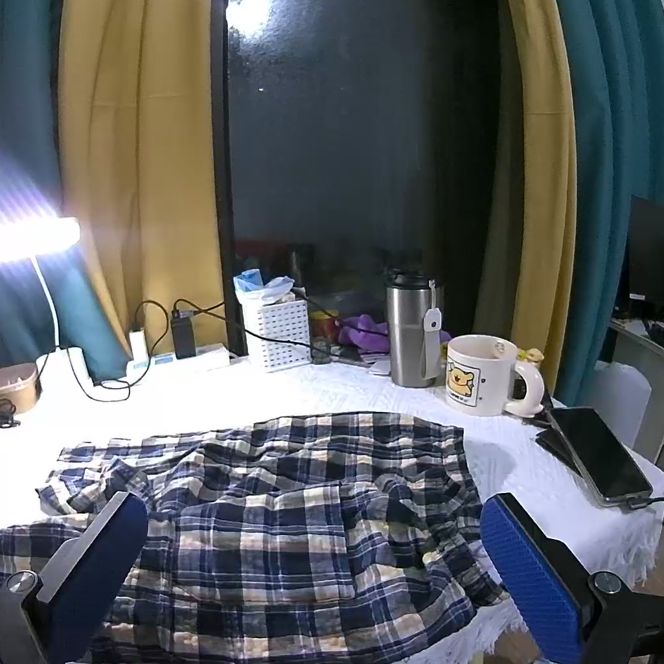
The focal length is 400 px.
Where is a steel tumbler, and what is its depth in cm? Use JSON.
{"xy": [409, 334], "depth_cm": 54.7}
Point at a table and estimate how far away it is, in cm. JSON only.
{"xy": [202, 406], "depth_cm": 57.6}
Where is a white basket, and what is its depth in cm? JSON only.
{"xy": [276, 331], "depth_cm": 65.0}
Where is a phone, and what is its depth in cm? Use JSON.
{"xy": [600, 450], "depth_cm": 36.0}
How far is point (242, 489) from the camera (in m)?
0.366
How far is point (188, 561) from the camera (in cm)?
25.6
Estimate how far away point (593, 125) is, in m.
0.572
